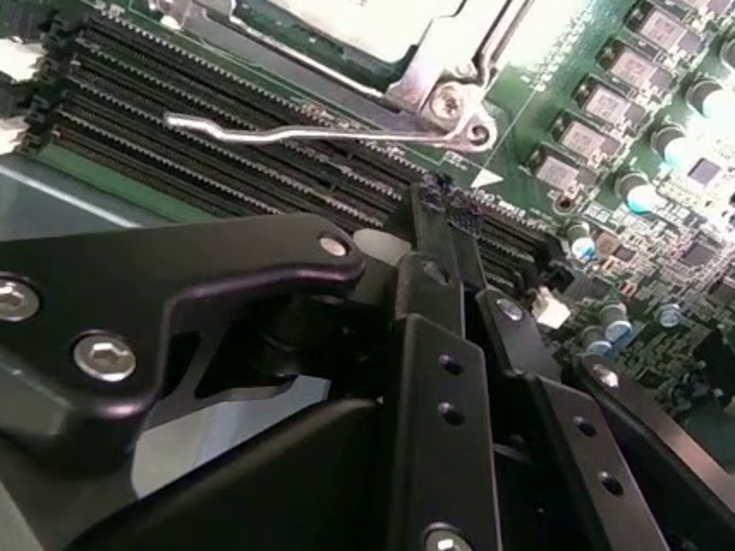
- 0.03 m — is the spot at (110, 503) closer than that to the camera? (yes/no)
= No
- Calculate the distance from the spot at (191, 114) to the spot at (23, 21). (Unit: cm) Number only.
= 4.2
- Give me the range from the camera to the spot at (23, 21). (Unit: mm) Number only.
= 146
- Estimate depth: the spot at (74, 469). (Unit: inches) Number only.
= 2.8
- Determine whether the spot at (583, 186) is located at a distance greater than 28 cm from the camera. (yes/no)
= No
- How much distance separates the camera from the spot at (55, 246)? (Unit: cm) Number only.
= 8.3
